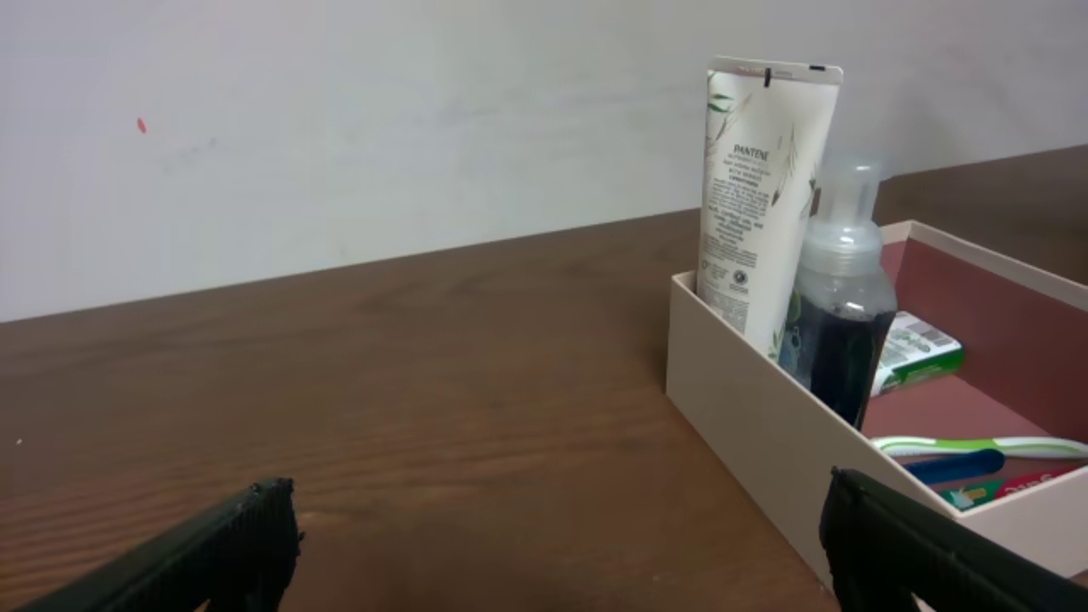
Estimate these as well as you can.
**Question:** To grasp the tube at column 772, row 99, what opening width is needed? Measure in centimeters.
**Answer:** 5.3

